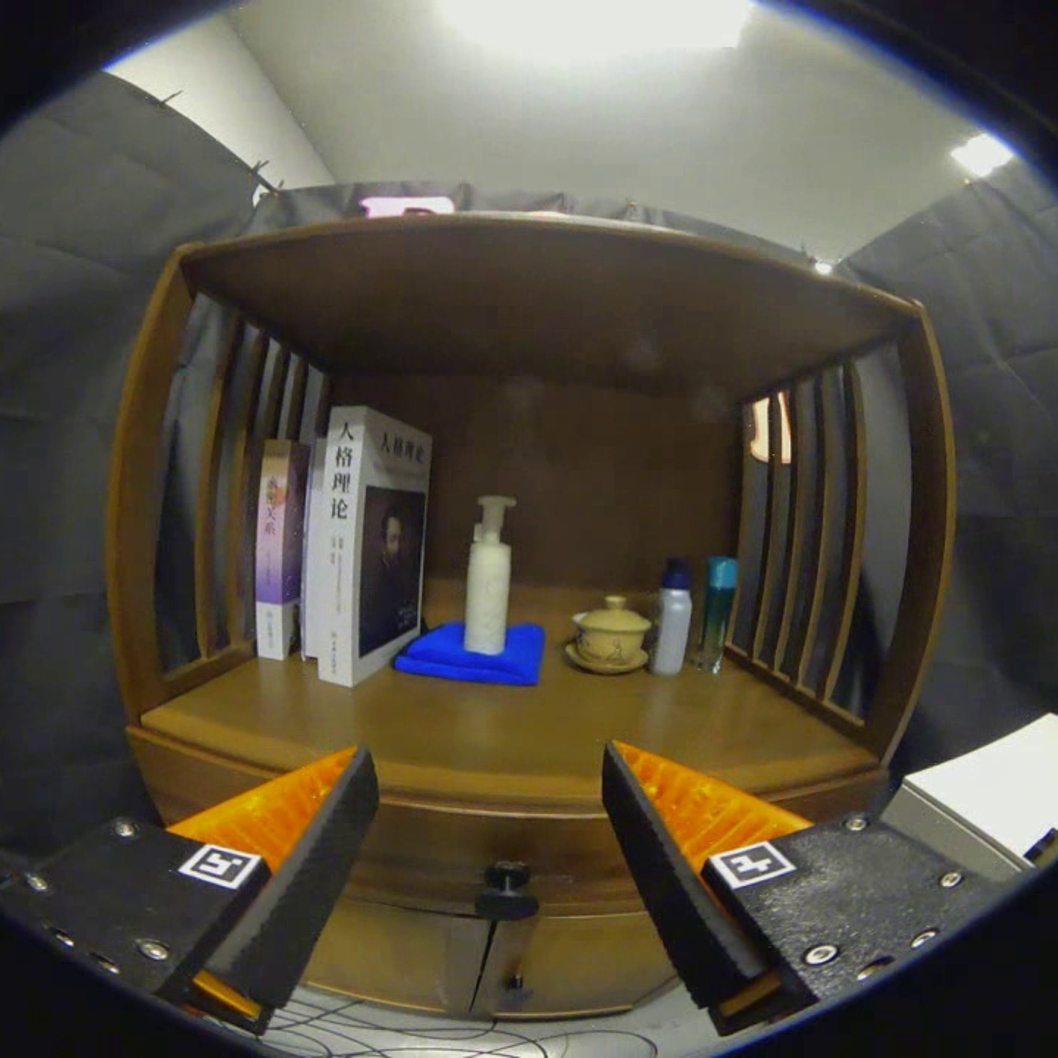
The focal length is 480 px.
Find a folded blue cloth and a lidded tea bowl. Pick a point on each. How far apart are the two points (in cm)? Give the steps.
Folded blue cloth: at (468, 666), depth ≈ 44.2 cm
Lidded tea bowl: at (612, 635), depth ≈ 45.9 cm
Difference across the image ≈ 14.4 cm
Depth difference = 45.9 − 44.2 = 1.7 cm
Distance = √(difference across the image² + depth difference²) = √(14.4² + 1.7²) = 14.5 cm
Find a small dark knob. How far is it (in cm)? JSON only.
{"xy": [504, 879], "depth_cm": 23.5}
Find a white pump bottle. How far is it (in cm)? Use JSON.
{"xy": [488, 581], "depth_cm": 48.2}
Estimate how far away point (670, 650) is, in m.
0.46
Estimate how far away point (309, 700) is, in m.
0.35
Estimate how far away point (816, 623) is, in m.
0.36
